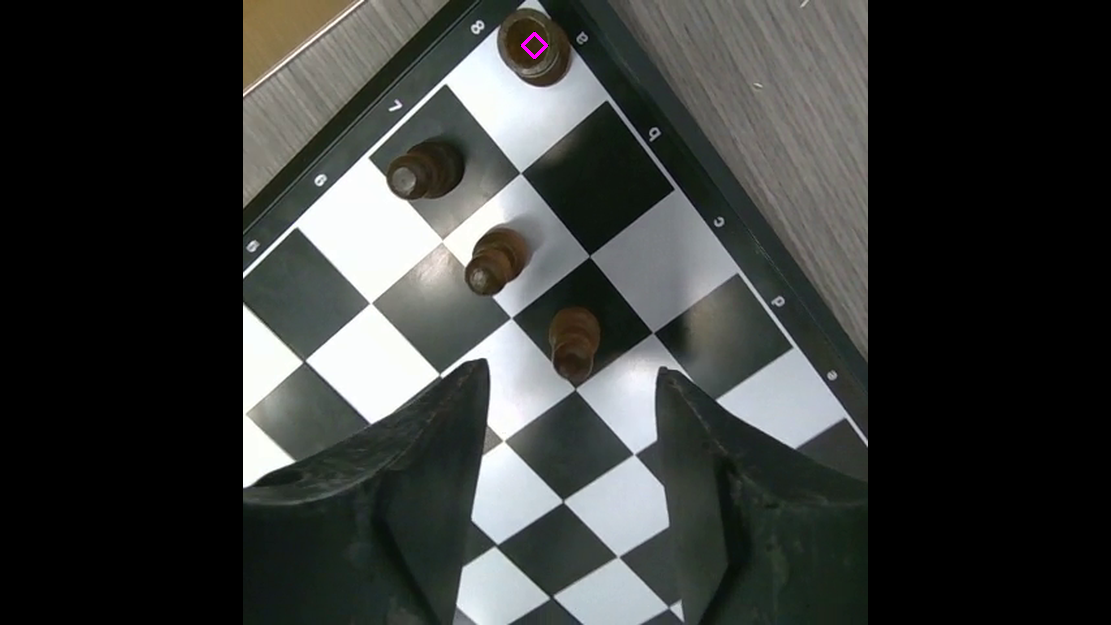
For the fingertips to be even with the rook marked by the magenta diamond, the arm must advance 42 mm.
